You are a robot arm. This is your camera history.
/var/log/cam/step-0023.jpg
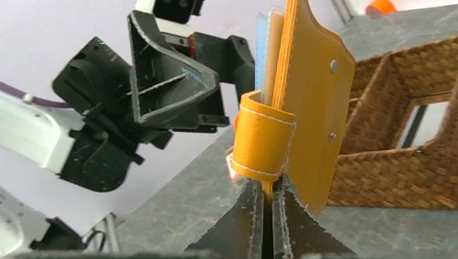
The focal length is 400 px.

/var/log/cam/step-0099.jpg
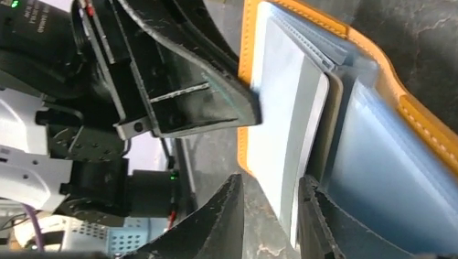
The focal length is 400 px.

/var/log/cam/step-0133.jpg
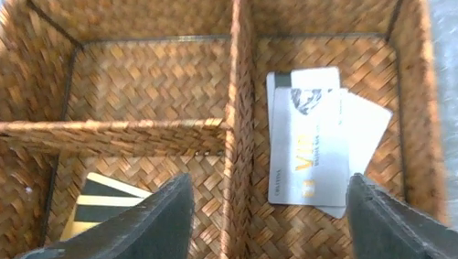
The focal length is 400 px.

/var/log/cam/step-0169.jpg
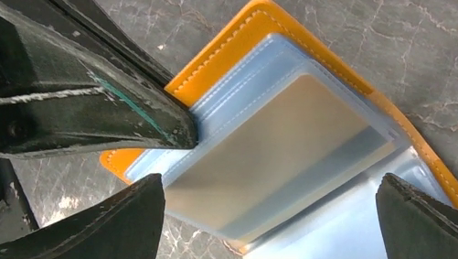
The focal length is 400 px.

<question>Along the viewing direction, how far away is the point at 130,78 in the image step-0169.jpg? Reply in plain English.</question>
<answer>Seen from the camera, the point at 130,78 in the image step-0169.jpg lies at a depth of 13.8 centimeters.</answer>
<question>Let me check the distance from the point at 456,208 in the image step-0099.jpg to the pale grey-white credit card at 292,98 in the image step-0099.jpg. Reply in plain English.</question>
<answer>Going straight from the point at 456,208 in the image step-0099.jpg to the pale grey-white credit card at 292,98 in the image step-0099.jpg covers 8.0 centimeters.</answer>
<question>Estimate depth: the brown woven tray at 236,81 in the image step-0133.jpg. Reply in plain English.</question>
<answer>In camera coordinates, the brown woven tray at 236,81 in the image step-0133.jpg has a depth of 22.7 centimeters.</answer>
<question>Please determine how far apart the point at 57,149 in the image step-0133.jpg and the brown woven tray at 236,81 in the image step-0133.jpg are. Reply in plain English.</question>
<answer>Straight-line distance, the point at 57,149 in the image step-0133.jpg to the brown woven tray at 236,81 in the image step-0133.jpg: 14.9 centimeters.</answer>
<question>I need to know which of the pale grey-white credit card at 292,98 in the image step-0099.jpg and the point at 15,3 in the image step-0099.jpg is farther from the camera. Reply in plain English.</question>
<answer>Between the point at 15,3 in the image step-0099.jpg and the pale grey-white credit card at 292,98 in the image step-0099.jpg, the one that lies farther from the camera is the point at 15,3 in the image step-0099.jpg.</answer>
